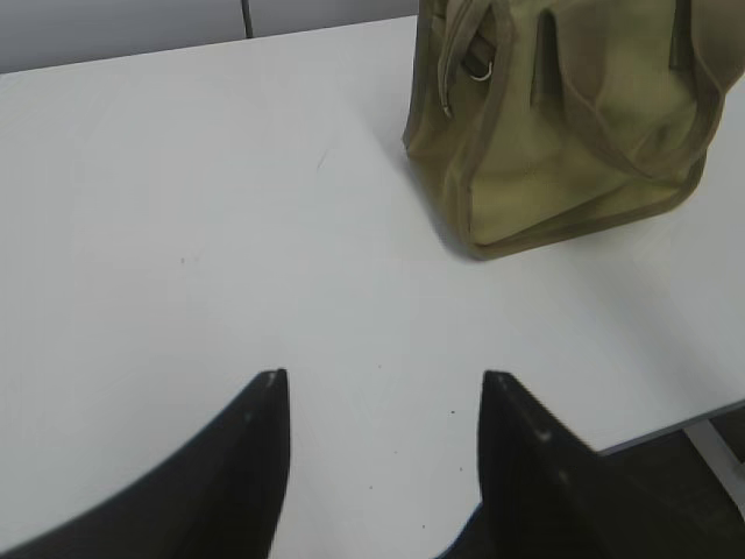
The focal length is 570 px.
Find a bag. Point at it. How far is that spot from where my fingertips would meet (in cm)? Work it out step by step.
Where the fingertips would meet: pixel (383, 411), depth ≈ 12.0 cm
Bag: pixel (565, 117), depth ≈ 37.6 cm
Forward = object depth - fingertip depth = 37.6 - 12.0 = 25.6 cm
Right of the fingertips ≈ 12.3 cm
Down from the fingertips ≈ -12.5 cm
Straight-line distance = sqrt(forward^2 + right^2 + down^2) = sqrt(25.6^2 + 12.3^2 + (-12.5)^2) = 31.0 cm
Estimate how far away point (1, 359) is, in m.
0.383
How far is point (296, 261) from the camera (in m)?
0.445
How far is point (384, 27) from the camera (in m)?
0.687
